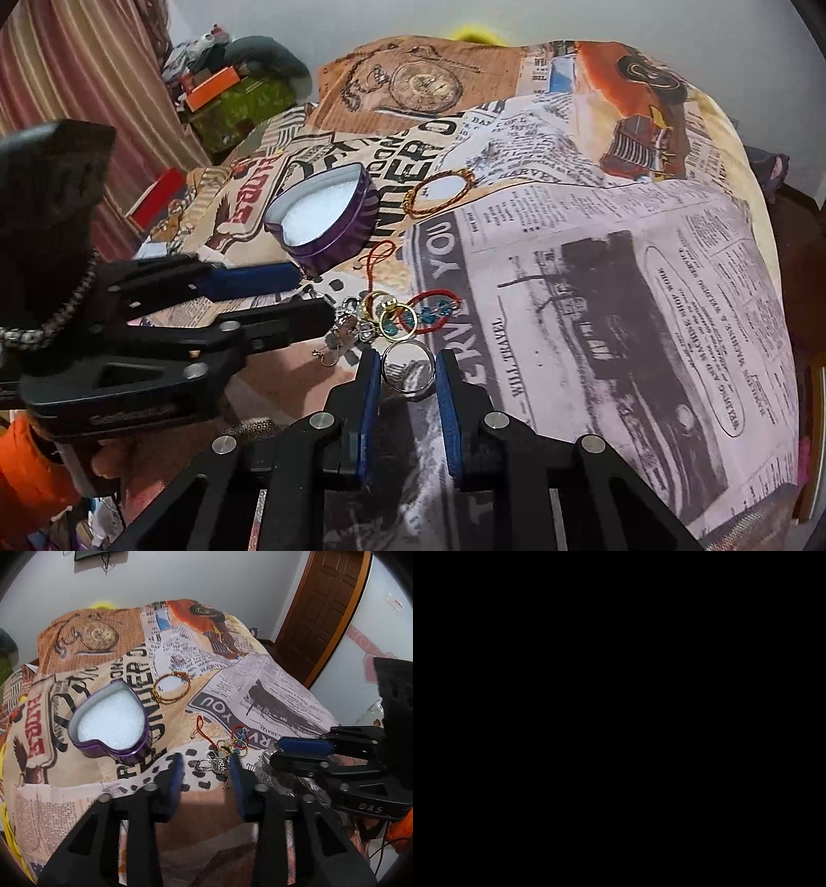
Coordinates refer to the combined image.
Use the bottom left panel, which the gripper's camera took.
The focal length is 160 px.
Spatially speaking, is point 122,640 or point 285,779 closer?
point 285,779

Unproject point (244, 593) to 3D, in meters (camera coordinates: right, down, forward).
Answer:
(0.388, -1.293, 1.240)

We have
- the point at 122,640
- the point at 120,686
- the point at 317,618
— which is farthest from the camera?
the point at 317,618

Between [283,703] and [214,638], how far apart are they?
343 mm

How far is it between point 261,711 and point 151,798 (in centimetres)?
18.5

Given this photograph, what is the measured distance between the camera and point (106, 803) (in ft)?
0.187

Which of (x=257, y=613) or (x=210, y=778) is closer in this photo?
(x=210, y=778)

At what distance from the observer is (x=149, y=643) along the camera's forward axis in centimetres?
29.4

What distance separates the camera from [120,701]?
0.175 meters

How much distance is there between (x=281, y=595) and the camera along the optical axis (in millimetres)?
1374

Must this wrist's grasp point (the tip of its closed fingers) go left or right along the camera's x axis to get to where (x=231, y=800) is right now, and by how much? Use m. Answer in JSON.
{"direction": "right", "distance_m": 0.020}

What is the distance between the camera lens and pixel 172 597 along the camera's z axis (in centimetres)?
103.8

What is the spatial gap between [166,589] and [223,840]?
1.462m

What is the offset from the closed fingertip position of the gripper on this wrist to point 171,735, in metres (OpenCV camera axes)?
(-0.036, -0.016, 0.031)

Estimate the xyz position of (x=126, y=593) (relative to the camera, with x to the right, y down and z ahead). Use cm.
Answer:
(-61.7, -95.1, 81.8)

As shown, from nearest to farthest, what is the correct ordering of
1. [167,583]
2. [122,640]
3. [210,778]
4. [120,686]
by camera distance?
1. [210,778]
2. [120,686]
3. [122,640]
4. [167,583]

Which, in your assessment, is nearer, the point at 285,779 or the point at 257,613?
the point at 285,779

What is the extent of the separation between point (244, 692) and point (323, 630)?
1844 mm

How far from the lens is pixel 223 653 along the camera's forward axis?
369 mm

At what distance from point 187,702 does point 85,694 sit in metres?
0.157

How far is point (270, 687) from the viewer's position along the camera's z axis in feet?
0.915

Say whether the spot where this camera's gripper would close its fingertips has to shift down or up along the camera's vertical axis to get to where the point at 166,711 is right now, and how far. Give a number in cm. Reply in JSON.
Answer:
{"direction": "up", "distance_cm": 4.3}

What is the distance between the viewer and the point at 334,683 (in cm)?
86.7

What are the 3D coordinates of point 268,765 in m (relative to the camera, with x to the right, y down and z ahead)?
(0.061, 0.047, 0.145)

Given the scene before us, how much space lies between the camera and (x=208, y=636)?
478 mm

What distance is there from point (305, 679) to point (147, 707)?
1.965 meters

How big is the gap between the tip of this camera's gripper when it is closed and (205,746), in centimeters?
2.0
